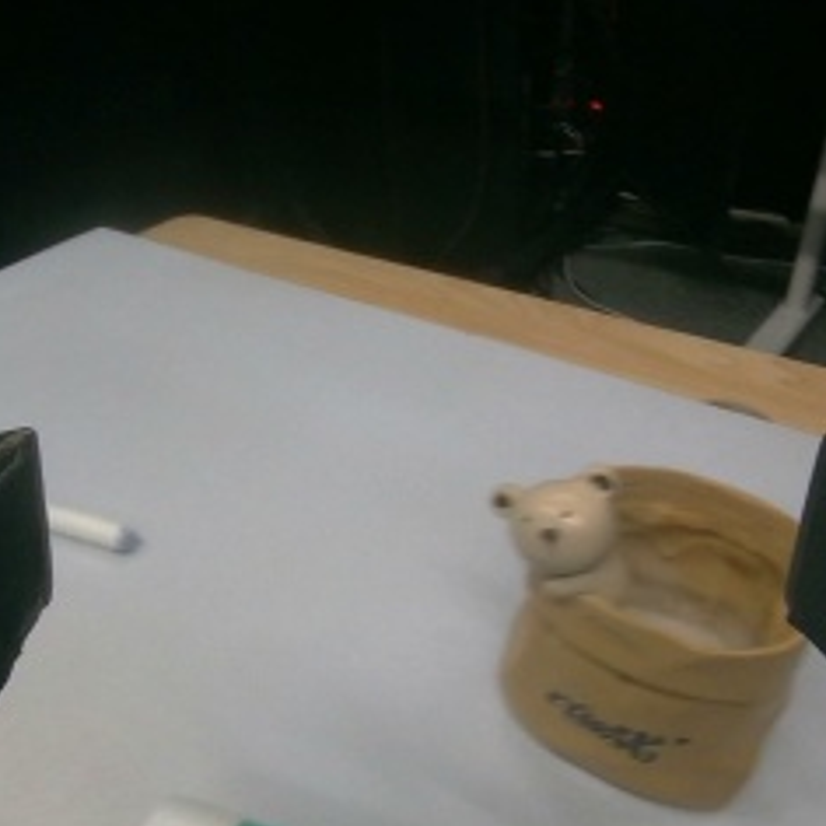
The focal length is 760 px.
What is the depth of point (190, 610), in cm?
31.4
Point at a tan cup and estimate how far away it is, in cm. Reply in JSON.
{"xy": [652, 705], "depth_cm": 20.3}
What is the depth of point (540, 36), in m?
1.810
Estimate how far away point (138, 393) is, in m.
0.458
